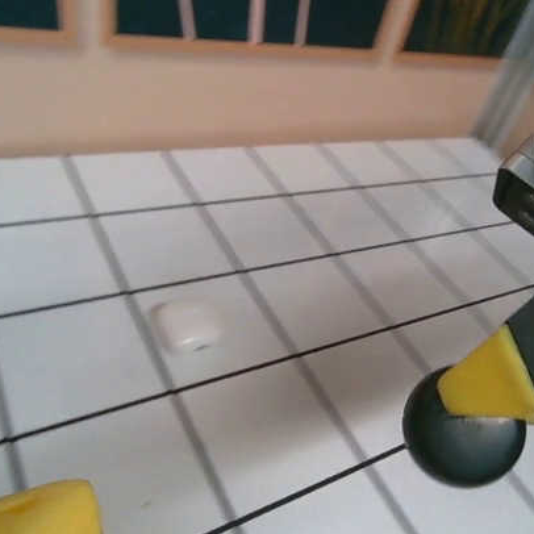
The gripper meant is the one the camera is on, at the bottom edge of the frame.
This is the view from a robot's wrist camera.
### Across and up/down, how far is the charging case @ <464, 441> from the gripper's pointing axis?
right: 5.7 cm and down: 6.4 cm

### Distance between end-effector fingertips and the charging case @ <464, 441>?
about 12.8 cm

